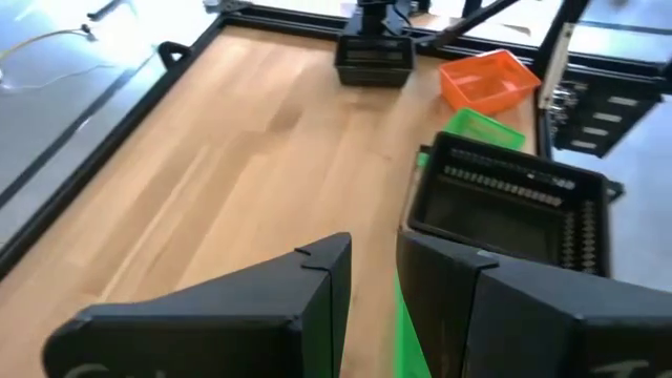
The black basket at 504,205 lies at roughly 37.8 cm from the camera.
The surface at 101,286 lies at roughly 47.4 cm from the camera.
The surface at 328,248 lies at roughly 8.9 cm from the camera.
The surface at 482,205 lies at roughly 37.7 cm from the camera.
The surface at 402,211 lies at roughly 53.9 cm from the camera.
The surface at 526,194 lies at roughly 37.1 cm from the camera.
